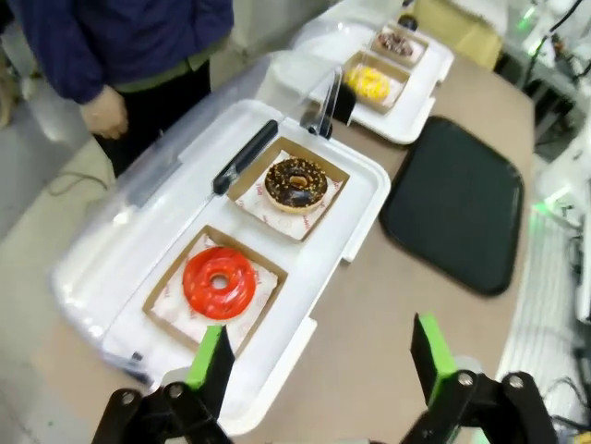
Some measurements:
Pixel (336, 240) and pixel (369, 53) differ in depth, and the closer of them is pixel (336, 240).
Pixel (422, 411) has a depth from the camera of 15 in.
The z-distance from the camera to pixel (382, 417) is 15 in.
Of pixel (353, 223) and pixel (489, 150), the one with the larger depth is pixel (489, 150).
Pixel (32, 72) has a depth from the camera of 73 in.
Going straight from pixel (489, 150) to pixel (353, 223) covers 15 in.
